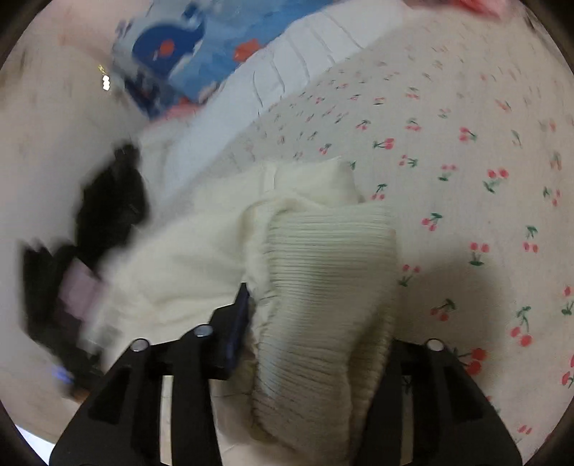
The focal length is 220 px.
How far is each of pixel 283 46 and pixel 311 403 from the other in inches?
19.80

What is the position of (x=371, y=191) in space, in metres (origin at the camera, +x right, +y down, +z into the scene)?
(0.047, -0.023, 0.115)

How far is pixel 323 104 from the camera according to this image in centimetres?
19.2

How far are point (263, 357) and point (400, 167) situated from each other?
11.6 cm

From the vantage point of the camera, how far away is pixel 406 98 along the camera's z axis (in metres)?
0.122

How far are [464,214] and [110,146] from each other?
4.580 feet

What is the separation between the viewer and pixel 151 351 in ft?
0.210

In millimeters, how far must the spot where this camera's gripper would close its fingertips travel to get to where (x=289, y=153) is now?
124

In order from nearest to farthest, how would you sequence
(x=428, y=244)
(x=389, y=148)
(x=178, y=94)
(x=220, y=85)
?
(x=428, y=244)
(x=389, y=148)
(x=220, y=85)
(x=178, y=94)

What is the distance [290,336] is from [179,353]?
0.138ft

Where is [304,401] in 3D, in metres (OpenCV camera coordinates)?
(0.006, 0.061, 0.063)

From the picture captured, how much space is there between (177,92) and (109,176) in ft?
1.409

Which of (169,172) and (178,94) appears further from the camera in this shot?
(178,94)

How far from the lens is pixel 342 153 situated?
0.142m

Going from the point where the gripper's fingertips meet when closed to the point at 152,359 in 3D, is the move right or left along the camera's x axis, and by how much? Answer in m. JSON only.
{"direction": "left", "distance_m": 0.052}

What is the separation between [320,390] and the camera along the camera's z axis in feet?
0.209

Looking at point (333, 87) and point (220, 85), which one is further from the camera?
point (220, 85)

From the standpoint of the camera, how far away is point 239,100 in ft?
1.226

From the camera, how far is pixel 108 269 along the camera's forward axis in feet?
1.596

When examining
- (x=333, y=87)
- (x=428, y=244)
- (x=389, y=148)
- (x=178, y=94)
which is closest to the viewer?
(x=428, y=244)

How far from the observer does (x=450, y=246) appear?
7.5 cm

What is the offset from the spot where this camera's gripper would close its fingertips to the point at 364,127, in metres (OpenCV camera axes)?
(0.054, -0.112, 0.009)

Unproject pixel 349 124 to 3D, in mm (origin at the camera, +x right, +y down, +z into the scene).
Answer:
(48, -84, 150)

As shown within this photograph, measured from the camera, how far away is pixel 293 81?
0.977ft

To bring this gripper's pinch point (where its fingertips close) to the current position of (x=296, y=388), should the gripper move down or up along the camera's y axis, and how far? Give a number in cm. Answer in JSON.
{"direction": "down", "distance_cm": 2.0}

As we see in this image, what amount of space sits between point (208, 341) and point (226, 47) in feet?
2.488
